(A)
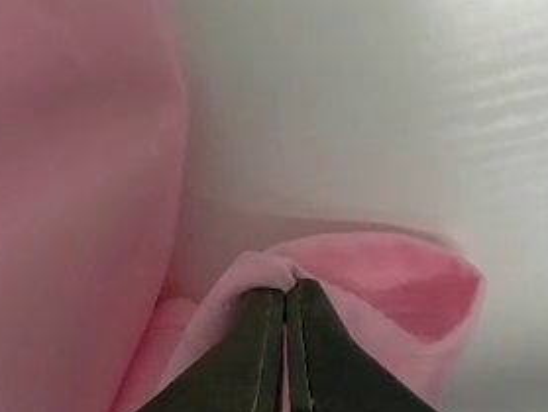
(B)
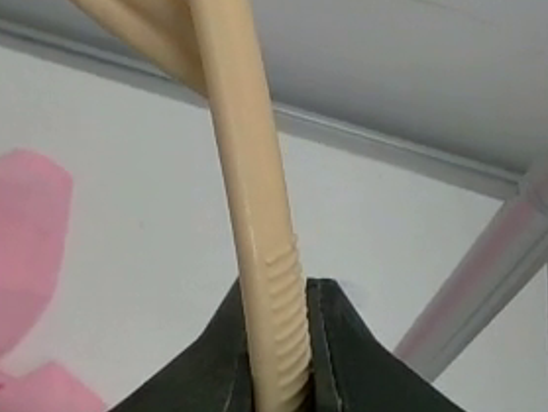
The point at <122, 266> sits 64.7 centimetres from the camera.
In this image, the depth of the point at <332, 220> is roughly 72.2 centimetres.
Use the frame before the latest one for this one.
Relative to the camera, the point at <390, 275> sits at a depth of 17.8 centimetres.
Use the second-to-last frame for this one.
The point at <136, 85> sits 16.7 centimetres from the camera.
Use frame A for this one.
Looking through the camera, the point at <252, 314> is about 12.1 centimetres away.
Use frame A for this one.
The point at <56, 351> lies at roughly 18.5 centimetres from the camera.
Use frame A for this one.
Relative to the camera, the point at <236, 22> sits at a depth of 16.2 centimetres.
